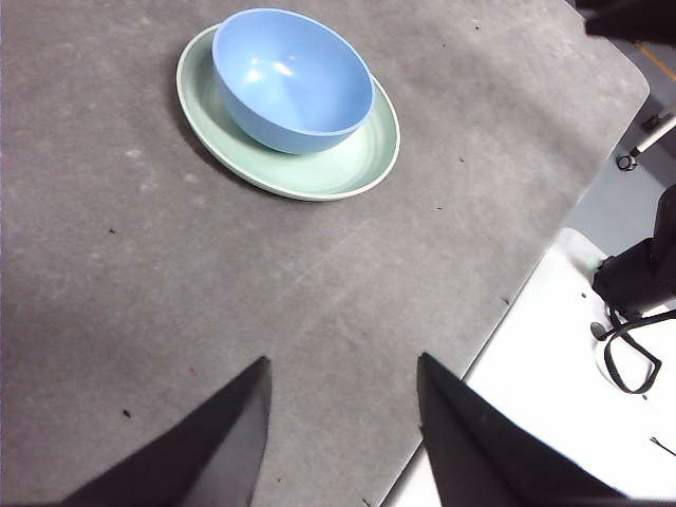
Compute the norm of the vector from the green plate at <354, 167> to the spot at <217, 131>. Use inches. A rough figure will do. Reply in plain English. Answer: Estimated: 5 inches.
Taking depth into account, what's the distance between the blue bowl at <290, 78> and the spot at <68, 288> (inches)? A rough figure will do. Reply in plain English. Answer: Close to 11 inches.
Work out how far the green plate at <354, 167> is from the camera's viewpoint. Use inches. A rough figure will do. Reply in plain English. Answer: Roughly 17 inches from the viewpoint.
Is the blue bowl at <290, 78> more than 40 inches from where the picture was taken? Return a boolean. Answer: false
